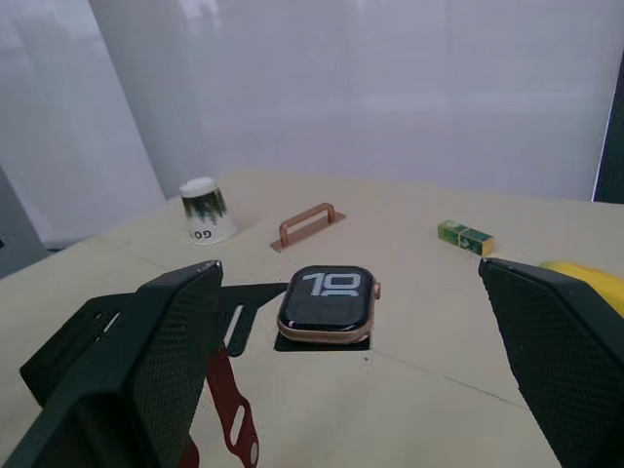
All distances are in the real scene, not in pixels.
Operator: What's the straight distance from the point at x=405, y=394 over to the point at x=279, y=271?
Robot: About 24.6 cm.
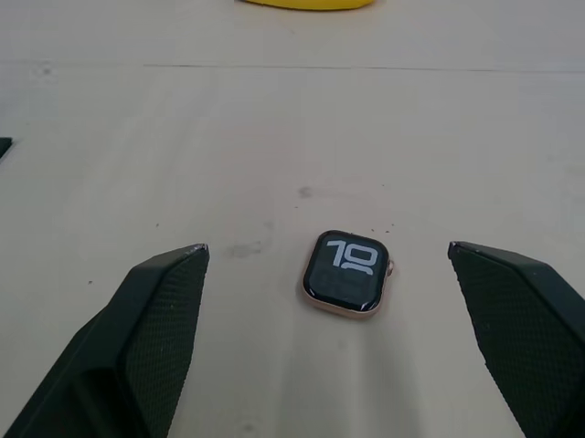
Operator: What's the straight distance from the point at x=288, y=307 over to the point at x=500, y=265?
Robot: About 9.6 cm.
